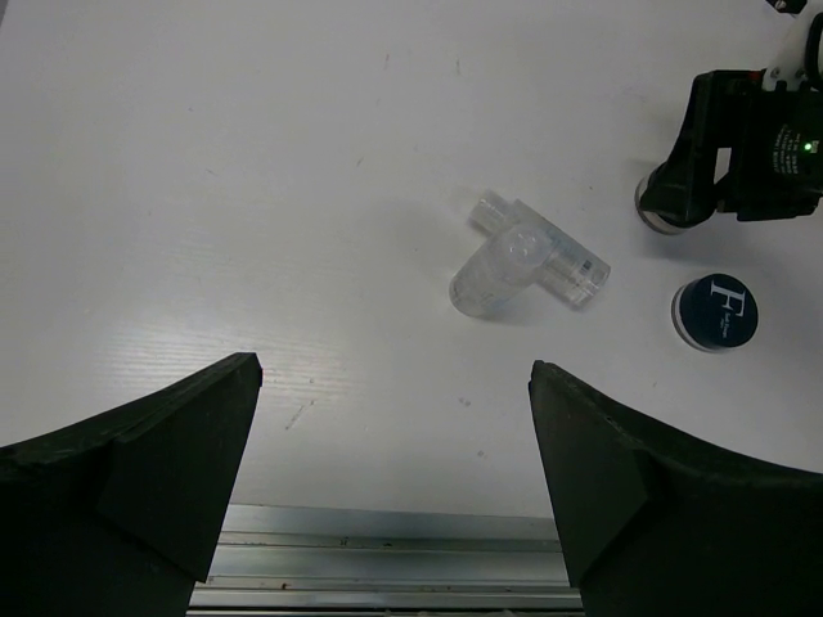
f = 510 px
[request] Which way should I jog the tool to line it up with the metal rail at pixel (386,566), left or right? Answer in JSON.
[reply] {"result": "left"}
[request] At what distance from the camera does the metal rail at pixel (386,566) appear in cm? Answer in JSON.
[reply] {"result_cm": 36.9}
